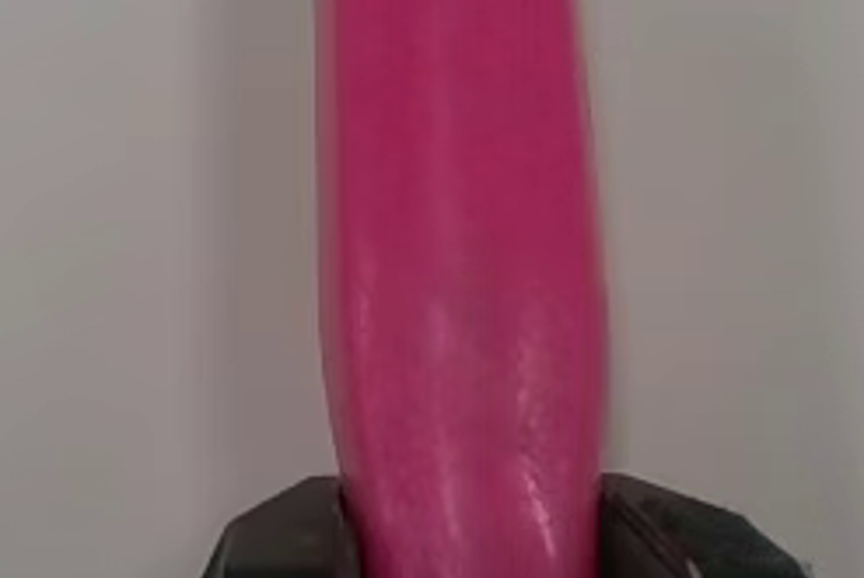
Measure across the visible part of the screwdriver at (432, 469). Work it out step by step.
True span ≈ 1.6 cm
Edge pixels: (341, 475), (596, 460)
Span in pixels = √((596 − 341)² + (475 − 460)²) = 255 px
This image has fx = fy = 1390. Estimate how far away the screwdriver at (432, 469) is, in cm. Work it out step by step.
Depth = focal length × true span / span in pixels = 1390 × 1.6 / 255 = 8.7 cm
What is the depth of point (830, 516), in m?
0.11
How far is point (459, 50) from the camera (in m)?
0.10
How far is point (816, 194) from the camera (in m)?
0.12
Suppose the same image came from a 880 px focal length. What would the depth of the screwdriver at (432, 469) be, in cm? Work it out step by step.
Depth = focal length × true span / span in pixels = 880 × 1.6 / 255 = 5.5 cm
